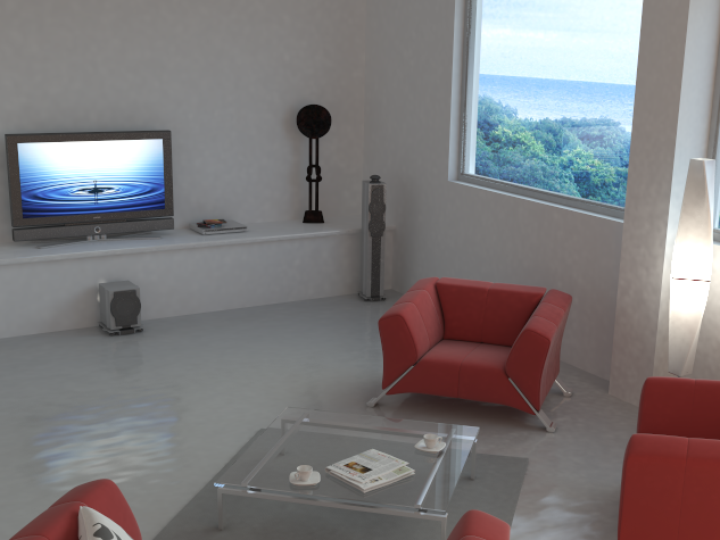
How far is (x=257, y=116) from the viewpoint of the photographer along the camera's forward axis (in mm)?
9574

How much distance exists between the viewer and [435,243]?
9.26 meters

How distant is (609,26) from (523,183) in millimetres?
1516

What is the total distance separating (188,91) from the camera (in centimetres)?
919

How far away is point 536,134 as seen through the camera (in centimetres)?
807

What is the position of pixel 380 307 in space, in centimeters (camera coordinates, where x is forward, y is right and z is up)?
(932, 19, -35)

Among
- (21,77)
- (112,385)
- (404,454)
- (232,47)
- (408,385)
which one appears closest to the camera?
(404,454)

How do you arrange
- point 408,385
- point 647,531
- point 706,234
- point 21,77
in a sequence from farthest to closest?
1. point 21,77
2. point 408,385
3. point 706,234
4. point 647,531

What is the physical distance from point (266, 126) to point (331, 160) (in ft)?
2.56

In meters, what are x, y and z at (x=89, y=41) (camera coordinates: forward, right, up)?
(8.68, -2.26, 1.91)

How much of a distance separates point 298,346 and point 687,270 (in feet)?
10.8

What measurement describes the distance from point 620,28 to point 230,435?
12.9 ft

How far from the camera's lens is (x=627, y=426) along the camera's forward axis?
6524 mm

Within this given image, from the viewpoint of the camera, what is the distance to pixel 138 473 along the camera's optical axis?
5.76 m

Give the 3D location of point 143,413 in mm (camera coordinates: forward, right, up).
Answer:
(6667, -1411, -940)

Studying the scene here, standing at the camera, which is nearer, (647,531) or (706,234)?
(647,531)

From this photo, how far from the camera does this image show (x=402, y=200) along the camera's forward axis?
968cm

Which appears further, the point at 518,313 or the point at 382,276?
the point at 382,276

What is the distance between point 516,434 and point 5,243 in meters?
4.72

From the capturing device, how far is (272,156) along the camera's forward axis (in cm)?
973

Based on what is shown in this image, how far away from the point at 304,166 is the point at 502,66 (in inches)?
95.1

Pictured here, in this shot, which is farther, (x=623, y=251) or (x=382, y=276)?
(x=382, y=276)

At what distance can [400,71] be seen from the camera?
9.48 m
